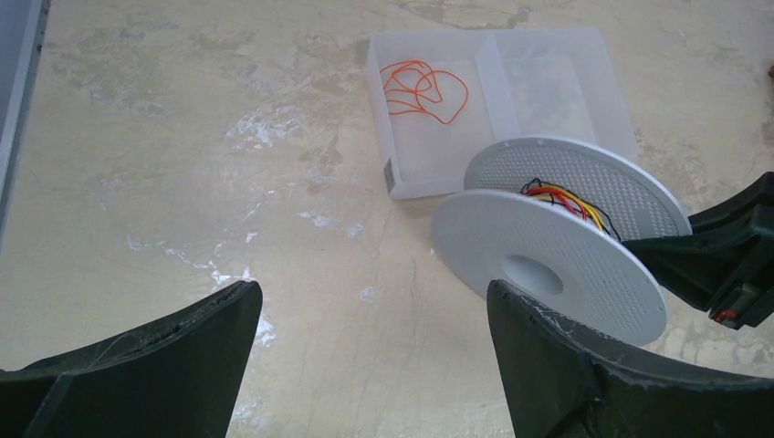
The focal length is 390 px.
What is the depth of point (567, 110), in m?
0.508
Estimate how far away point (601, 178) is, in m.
0.289
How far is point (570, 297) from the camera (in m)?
0.313
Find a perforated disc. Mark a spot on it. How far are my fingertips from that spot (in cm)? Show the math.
Where the fingertips would meet: pixel (372, 289), depth ≈ 14.8 cm
Perforated disc: pixel (507, 237), depth ≈ 30.6 cm
Ahead = object depth - fingertip depth = 30.6 - 14.8 = 15.8 cm
Right of the fingertips ≈ 9.7 cm
Down from the fingertips ≈ -1.3 cm
Distance = √(ahead² + right² + down²) = √(15.8² + 9.7² + (-1.3)²) = 18.6 cm
